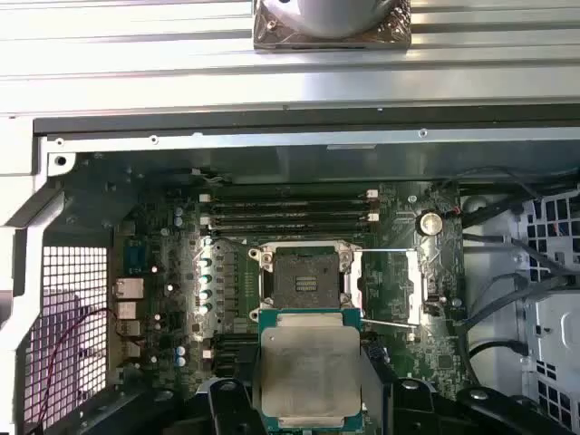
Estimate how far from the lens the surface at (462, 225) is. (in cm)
Approximately 33.6 cm.
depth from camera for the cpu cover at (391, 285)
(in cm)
32.3 cm from the camera.
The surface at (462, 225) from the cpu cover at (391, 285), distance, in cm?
Around 8.9 cm, point to point.
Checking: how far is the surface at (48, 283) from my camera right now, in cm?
Its depth is about 22.4 cm.
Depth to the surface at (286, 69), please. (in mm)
Depth: 191 mm.
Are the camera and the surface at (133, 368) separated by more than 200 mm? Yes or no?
yes
